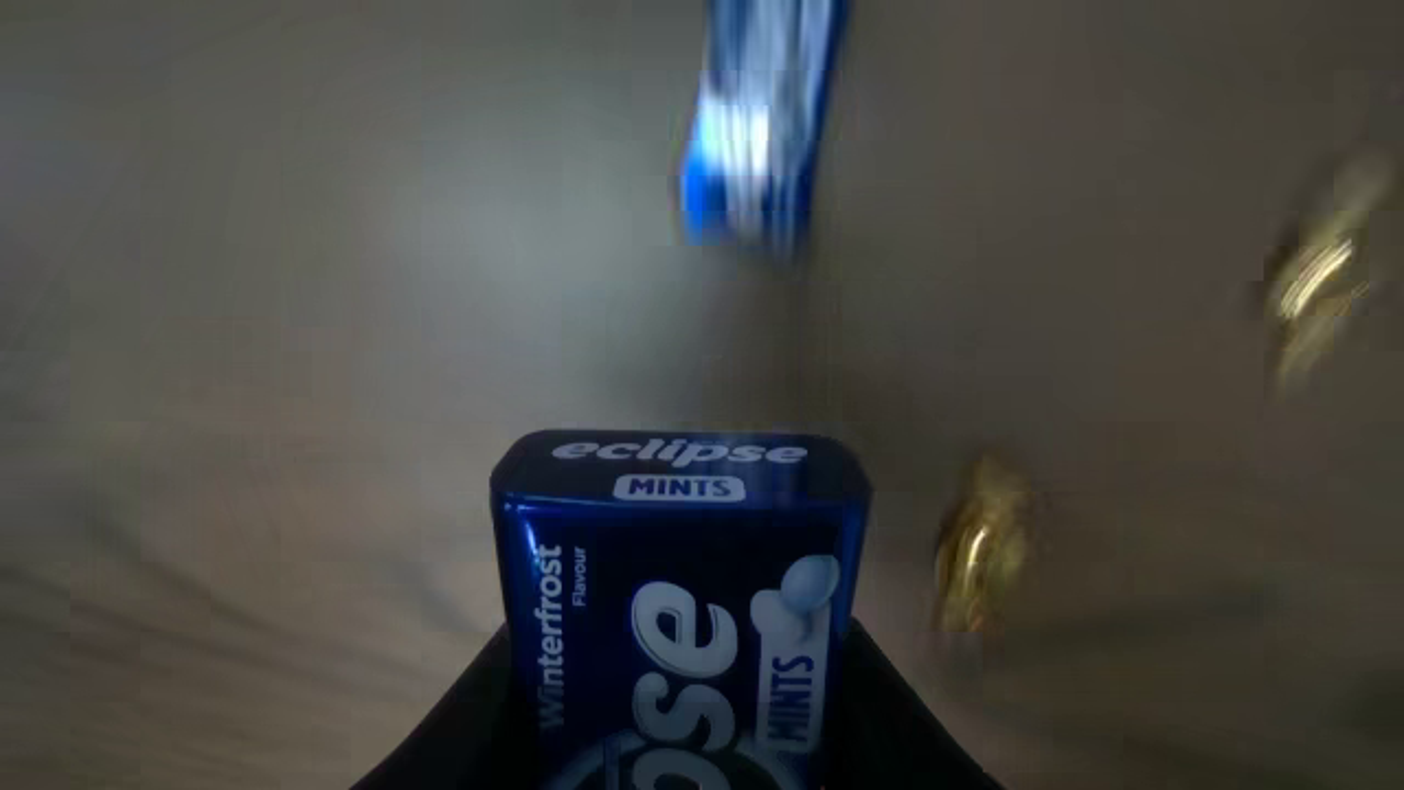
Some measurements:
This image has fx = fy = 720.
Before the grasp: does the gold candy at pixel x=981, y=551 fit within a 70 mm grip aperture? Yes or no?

yes

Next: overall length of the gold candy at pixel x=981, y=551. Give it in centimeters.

5.9 cm

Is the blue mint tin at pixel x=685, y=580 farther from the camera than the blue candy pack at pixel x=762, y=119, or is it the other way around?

the blue candy pack

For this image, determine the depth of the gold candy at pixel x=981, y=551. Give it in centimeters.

23.9 cm

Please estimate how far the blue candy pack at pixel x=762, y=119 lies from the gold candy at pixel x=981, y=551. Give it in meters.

0.157 m

